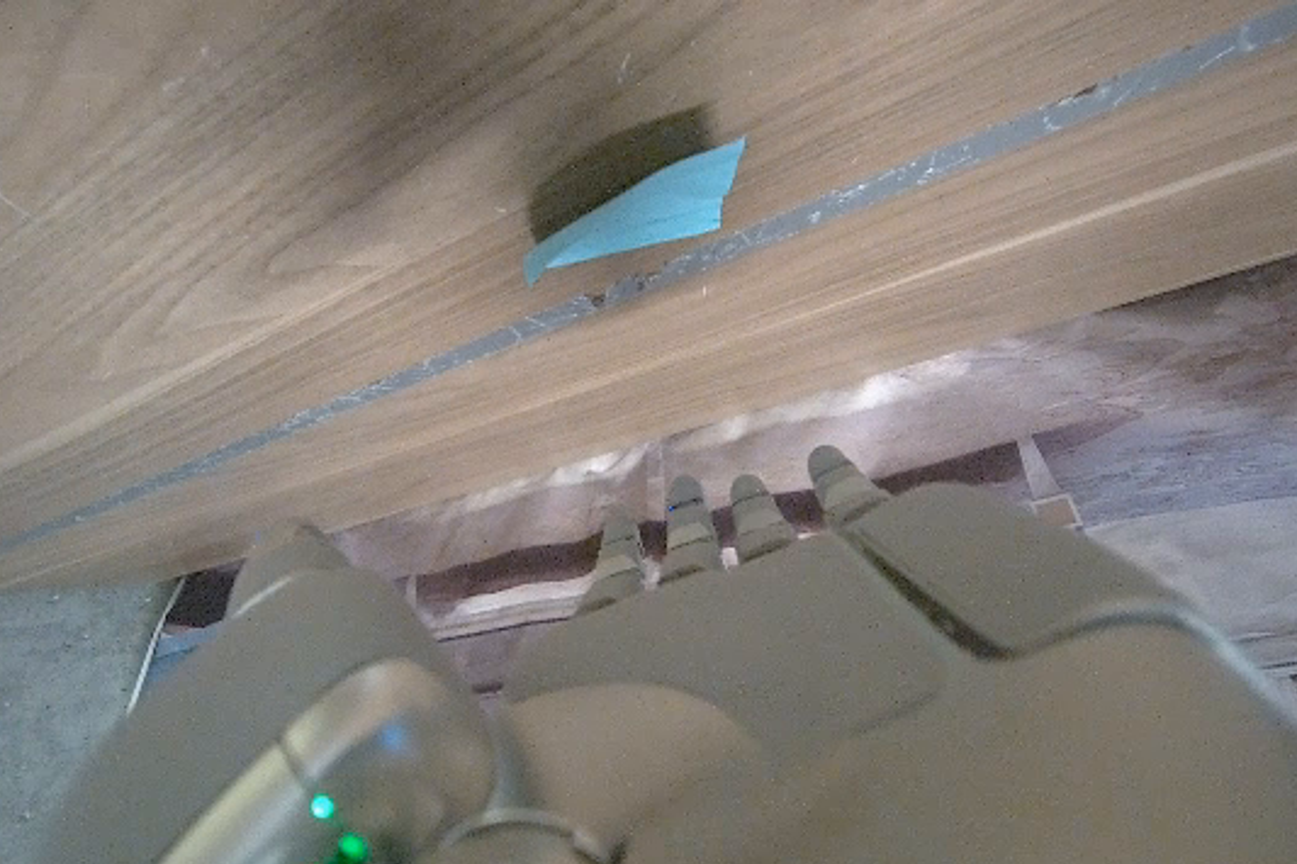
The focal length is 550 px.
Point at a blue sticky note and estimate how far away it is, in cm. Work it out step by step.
Location: (663, 210)
Opposite edges: (525, 257), (732, 182)
Apparent size = sqrt((732 - 525)^2 + (257 - 182)^2) = 220 px
True size ≈ 8.4 cm
Depth = focal length * true size / apparent size = 550 * 8.4 / 220 = 21.0 cm
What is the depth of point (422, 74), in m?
0.144
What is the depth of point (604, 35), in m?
0.142
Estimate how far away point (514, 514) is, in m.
0.573
